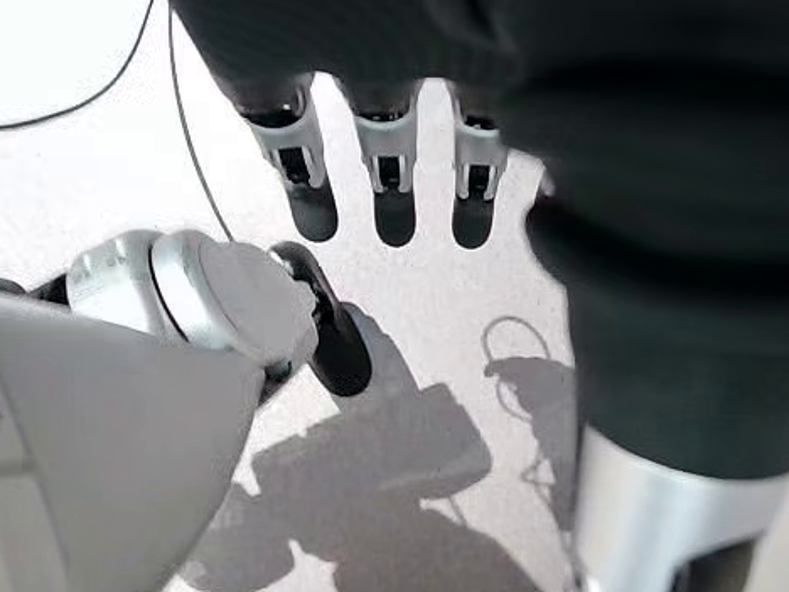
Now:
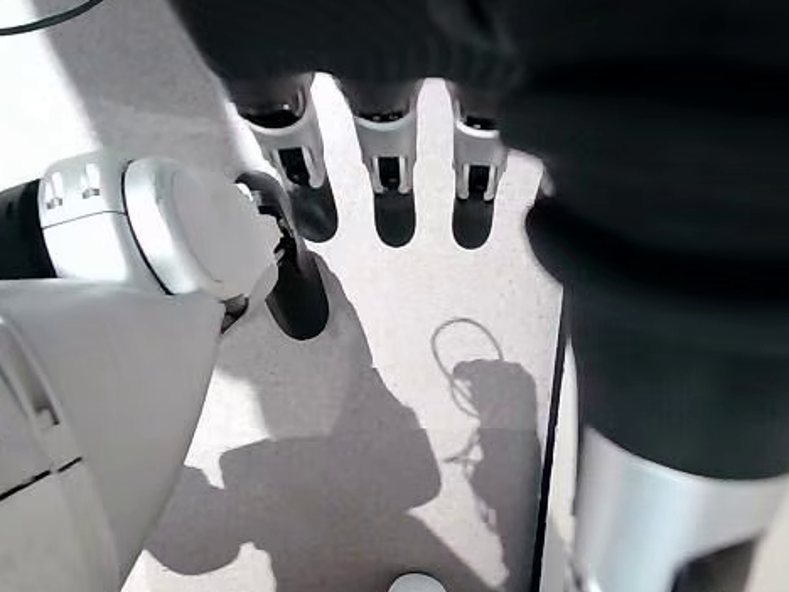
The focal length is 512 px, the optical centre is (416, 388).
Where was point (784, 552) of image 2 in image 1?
out of view
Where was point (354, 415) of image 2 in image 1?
[410, 463]
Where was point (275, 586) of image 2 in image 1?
out of view
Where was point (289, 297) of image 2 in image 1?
[327, 351]
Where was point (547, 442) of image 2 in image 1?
hidden
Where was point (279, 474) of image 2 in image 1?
[342, 533]
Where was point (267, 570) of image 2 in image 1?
out of view
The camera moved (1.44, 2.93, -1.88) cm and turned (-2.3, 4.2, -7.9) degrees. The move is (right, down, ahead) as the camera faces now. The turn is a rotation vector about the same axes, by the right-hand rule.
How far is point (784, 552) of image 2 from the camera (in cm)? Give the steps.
In image 1: out of view, so can't triangulate
Depth ≈ 35.4 cm
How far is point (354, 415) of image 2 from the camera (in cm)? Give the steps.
In image 1: (410, 463)
Lens distortion: small
Without the rotation = (410, 463) rotated by (2.3, -4.2, 7.9) degrees = (364, 438)
Parallax in y = 438 − 415 = 23 px
Pixels from centre = 438 − 388 = 50 px
Depth = (focal length × move down − pixels from centre × move ahead) / parallax = (512 × 2.93 − 50 × (-1.88)) / 23 = (1500.16 − (-94)) / 23 = 1594.16 / 23 = 69.3 cm
